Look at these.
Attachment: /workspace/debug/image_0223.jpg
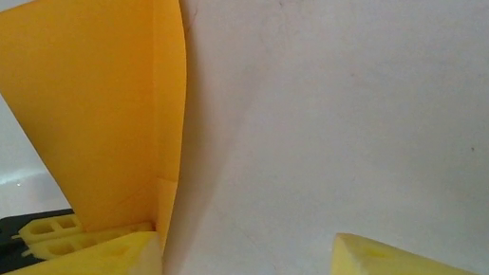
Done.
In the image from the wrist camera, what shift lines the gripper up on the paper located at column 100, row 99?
Left by 6.8 centimeters, up by 0.2 centimeters
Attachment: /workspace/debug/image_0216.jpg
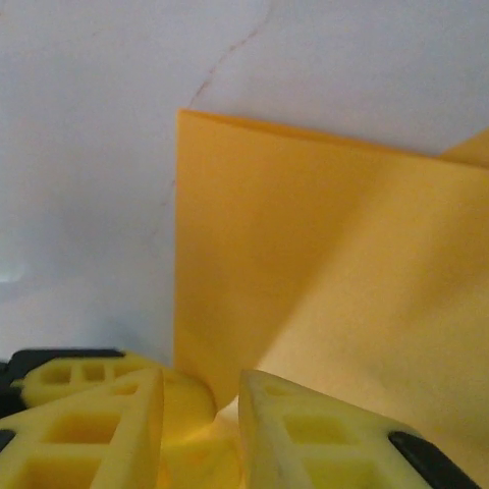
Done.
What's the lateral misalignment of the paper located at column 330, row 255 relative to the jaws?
Right by 3.0 centimeters
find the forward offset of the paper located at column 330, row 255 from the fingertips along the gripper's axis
~1.5 centimeters
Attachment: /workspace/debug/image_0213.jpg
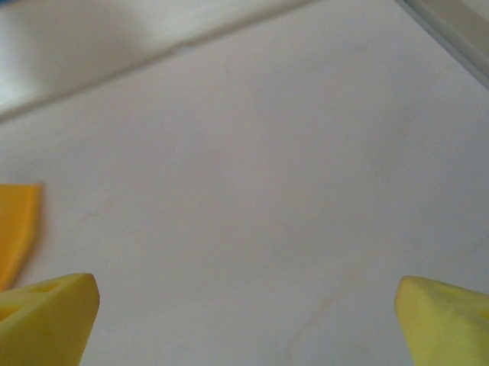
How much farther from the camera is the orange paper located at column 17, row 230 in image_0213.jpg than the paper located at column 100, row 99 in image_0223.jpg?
17.1 centimeters
